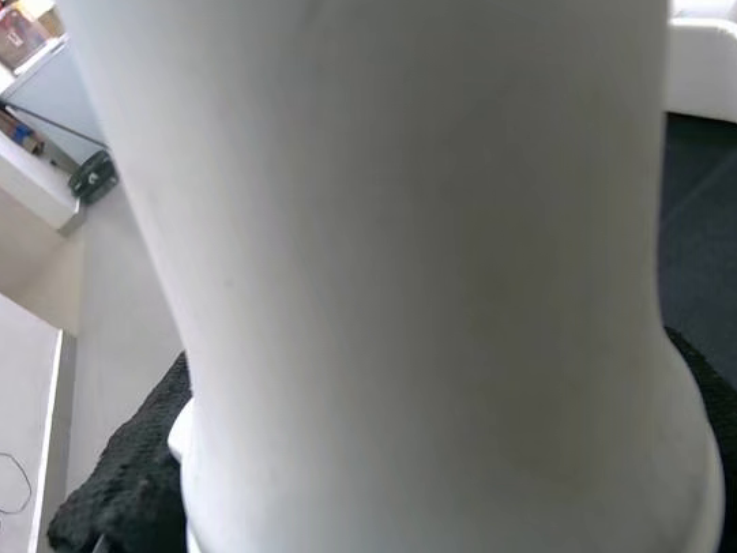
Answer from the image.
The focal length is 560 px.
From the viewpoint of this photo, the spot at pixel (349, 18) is 0.05 m away.
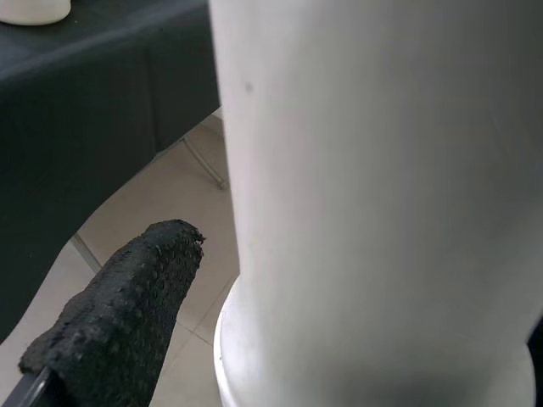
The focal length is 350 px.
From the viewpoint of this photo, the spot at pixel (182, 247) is 0.09 m away.
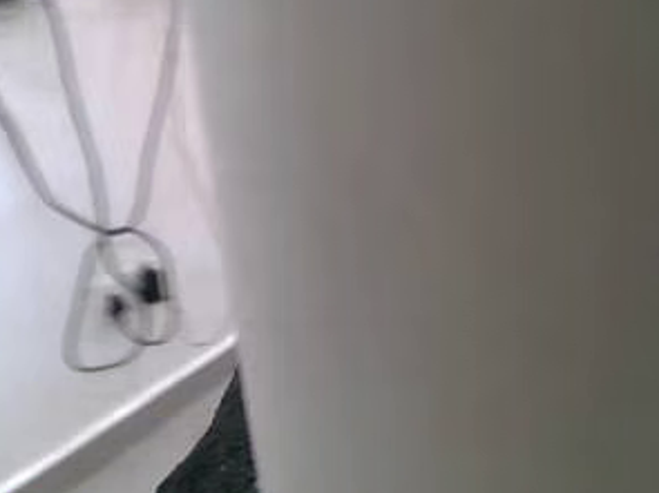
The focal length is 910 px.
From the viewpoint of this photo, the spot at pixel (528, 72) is 0.04 m away.
